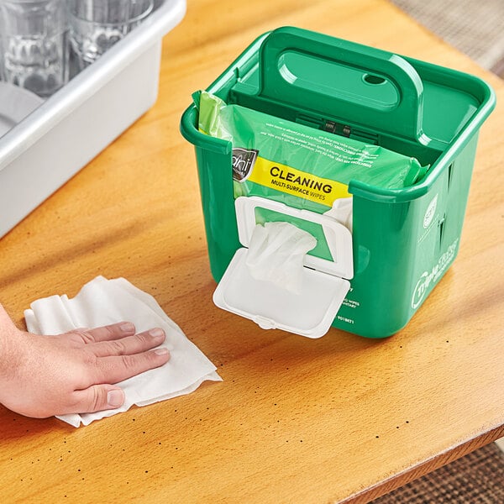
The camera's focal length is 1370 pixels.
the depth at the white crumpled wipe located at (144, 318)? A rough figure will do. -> 1.3 meters
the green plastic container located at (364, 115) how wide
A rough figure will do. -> 0.3 meters
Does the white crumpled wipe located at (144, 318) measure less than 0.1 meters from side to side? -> No
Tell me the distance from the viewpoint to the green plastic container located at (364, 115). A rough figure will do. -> 1.3 meters
